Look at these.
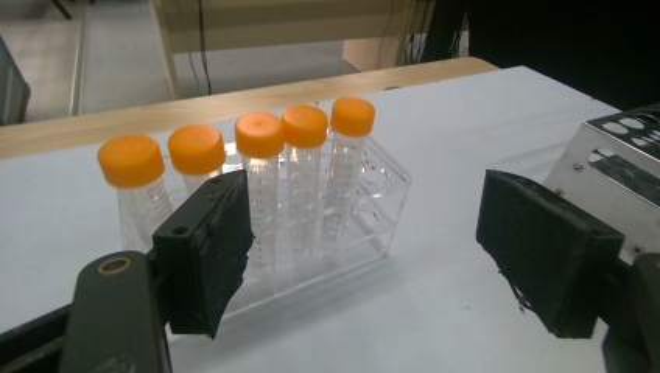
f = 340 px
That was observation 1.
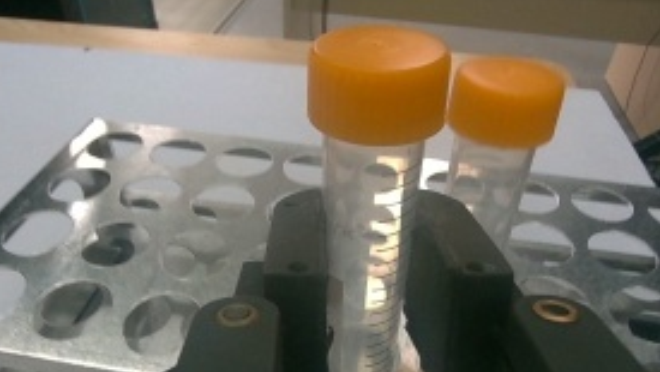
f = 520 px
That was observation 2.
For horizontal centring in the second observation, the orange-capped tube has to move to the left.
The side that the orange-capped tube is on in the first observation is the left.
